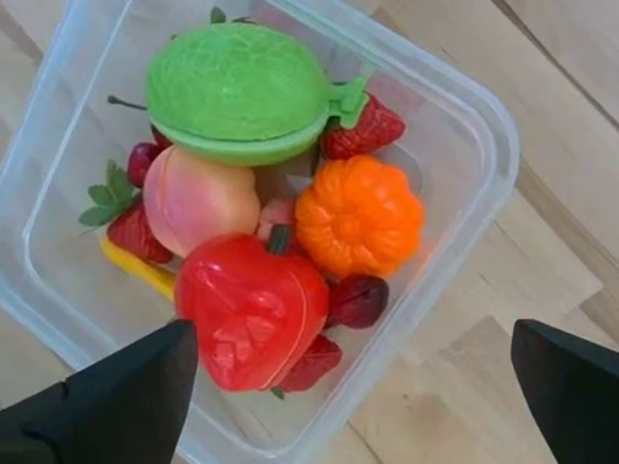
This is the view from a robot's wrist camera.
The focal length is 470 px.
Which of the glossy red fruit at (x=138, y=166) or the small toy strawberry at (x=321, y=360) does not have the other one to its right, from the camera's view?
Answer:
the small toy strawberry
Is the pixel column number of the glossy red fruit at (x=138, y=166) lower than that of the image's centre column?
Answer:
yes
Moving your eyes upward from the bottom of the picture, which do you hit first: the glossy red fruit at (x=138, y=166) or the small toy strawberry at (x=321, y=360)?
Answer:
the small toy strawberry
